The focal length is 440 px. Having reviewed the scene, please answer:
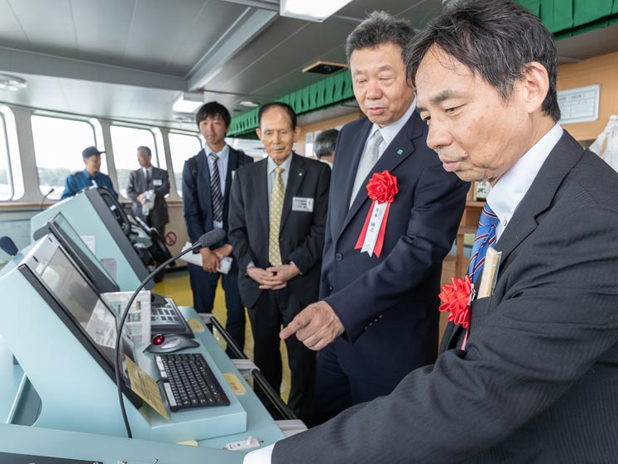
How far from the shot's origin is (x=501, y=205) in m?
0.75

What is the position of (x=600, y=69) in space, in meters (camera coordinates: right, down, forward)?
(2.39, -1.33, 3.55)

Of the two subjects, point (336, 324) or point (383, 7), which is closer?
point (336, 324)

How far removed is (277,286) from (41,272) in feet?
4.46

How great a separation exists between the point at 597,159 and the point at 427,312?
2.87 feet

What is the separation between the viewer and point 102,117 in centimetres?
837

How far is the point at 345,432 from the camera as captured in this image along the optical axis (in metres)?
0.60

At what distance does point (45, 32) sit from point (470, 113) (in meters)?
5.18

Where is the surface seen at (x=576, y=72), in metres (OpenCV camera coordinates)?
(2.30, -1.37, 3.73)

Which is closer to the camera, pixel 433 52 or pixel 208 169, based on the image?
pixel 433 52

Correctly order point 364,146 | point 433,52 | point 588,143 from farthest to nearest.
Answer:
point 588,143, point 364,146, point 433,52

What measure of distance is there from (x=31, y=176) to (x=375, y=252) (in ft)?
24.4

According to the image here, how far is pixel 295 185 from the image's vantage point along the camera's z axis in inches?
92.3

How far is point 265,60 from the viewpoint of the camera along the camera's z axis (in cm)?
491

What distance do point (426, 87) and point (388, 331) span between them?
0.93 m

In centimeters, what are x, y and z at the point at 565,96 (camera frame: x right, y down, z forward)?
(224, -118, 380)

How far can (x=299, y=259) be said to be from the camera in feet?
7.30

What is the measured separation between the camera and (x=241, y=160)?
3203 mm

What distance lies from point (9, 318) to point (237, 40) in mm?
3958

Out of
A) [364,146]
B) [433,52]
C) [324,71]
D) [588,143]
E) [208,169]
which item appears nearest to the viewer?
[433,52]

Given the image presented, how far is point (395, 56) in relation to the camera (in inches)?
53.8

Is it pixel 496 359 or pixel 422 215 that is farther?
pixel 422 215

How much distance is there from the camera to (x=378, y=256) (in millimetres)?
1402
